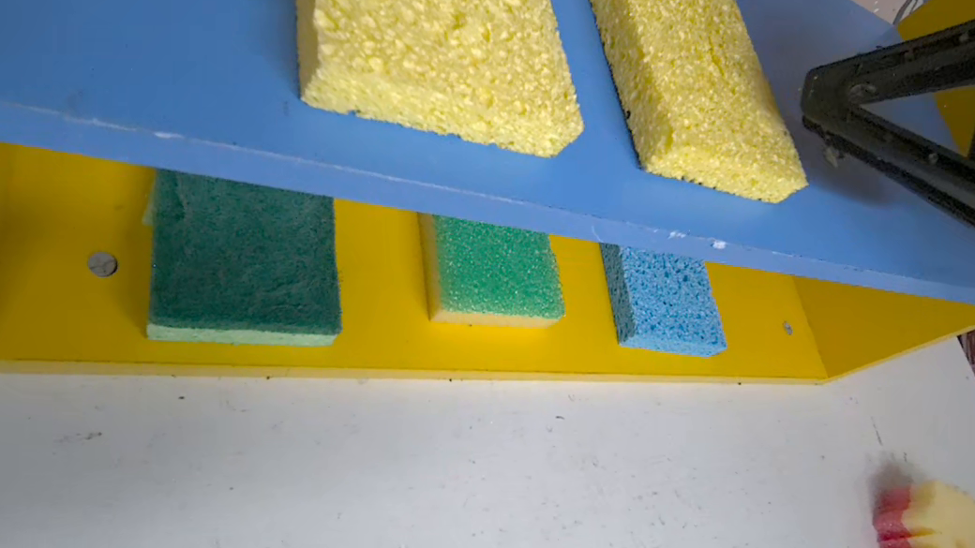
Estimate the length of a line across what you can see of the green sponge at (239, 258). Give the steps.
Actual size ≈ 6.7 cm
Edge pixels: (153, 256), (335, 261)
Apparent size = √((335 - 153)² + (261 - 256)²) = 182 px
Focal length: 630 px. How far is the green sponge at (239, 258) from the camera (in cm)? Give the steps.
Distance from the camera = focal length × actual size / apparent size = 630 × 6.7 / 182 = 23.2 cm
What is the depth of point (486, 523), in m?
0.289
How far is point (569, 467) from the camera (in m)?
0.326
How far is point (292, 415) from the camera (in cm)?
26.4
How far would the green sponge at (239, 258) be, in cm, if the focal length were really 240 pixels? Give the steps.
Distance from the camera = focal length × actual size / apparent size = 240 × 6.7 / 182 = 8.8 cm
